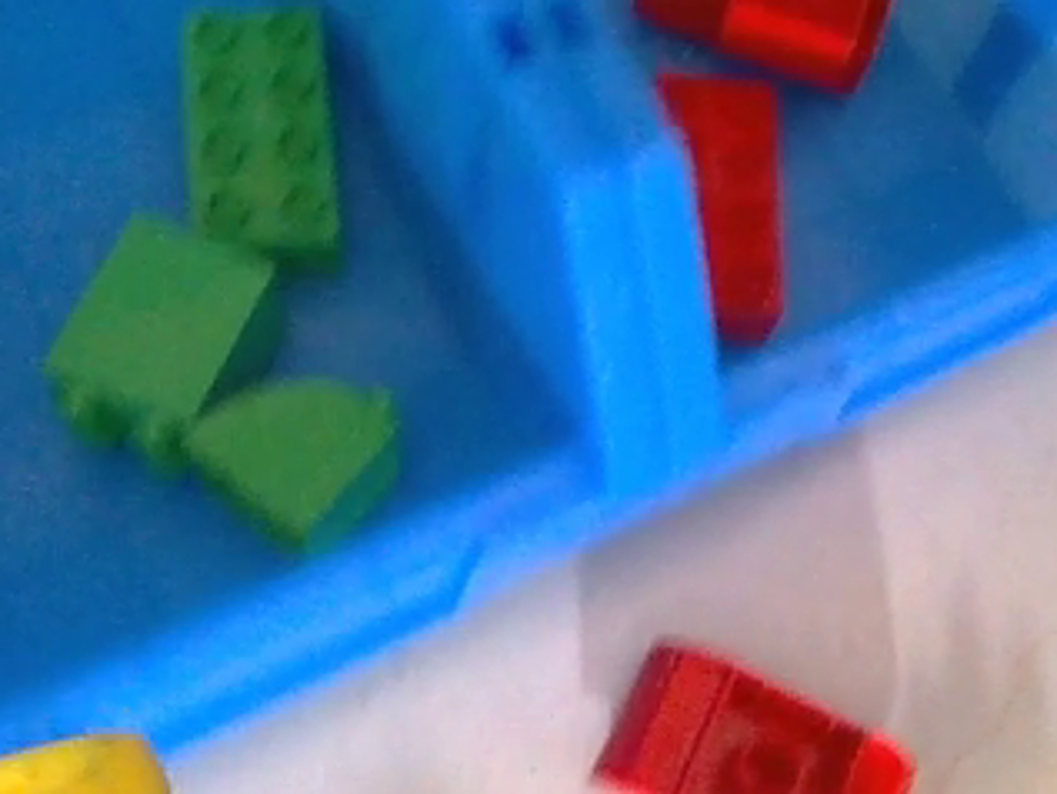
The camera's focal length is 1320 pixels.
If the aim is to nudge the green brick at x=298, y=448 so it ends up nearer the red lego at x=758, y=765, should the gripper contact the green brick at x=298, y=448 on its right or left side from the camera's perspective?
Left
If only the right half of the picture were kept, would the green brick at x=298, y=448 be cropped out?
Yes
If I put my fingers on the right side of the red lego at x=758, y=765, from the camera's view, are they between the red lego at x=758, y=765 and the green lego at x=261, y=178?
No
